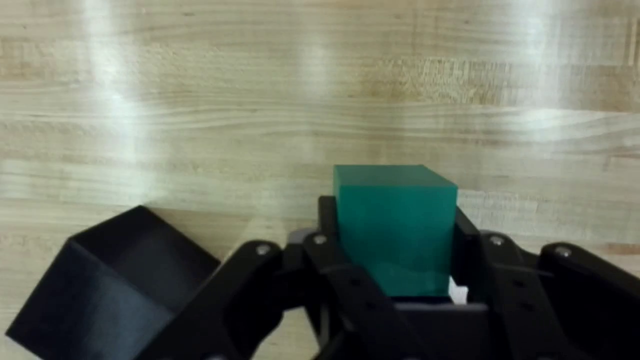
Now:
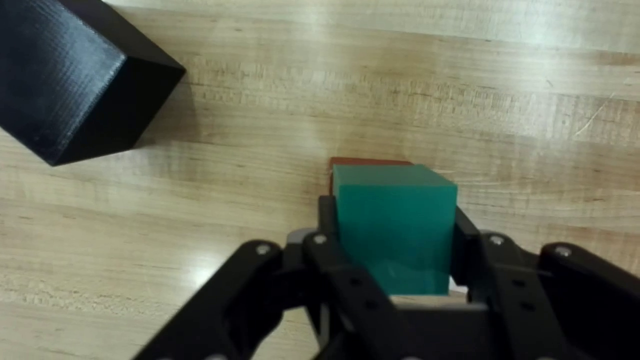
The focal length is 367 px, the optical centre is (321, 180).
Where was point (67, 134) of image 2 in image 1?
out of view
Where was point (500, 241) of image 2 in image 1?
on the gripper
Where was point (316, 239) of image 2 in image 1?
on the gripper
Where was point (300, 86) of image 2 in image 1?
hidden
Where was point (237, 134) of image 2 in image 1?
hidden
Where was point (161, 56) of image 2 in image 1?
[200, 265]
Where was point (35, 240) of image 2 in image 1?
out of view
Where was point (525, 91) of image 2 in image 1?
hidden
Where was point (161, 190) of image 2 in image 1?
out of view
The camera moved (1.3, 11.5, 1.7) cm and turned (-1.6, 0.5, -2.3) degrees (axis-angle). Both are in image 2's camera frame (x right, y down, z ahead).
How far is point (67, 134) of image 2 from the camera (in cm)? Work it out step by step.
Match in image 1: out of view, so can't triangulate
Depth ≈ 17.2 cm
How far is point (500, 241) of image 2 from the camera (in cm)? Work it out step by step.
Match in image 1: it moves with the camera, so can't triangulate
Depth ≈ 12.4 cm
